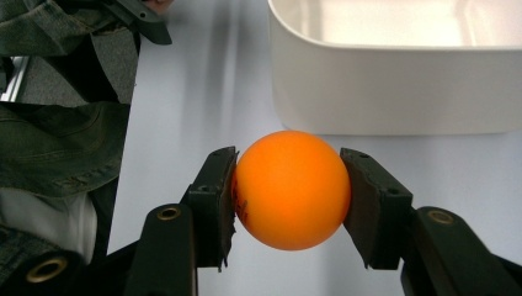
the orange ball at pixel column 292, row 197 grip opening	3.2cm.
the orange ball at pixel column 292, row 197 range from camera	6.6cm.
